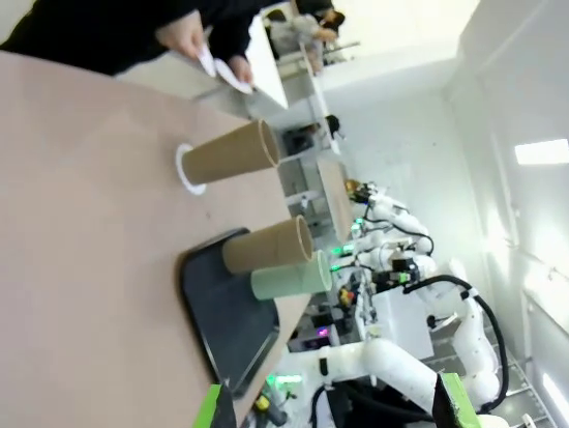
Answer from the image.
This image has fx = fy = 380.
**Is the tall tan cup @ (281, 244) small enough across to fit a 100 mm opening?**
yes

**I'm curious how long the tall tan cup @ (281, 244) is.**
172 mm

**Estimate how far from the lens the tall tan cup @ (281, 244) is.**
663 mm

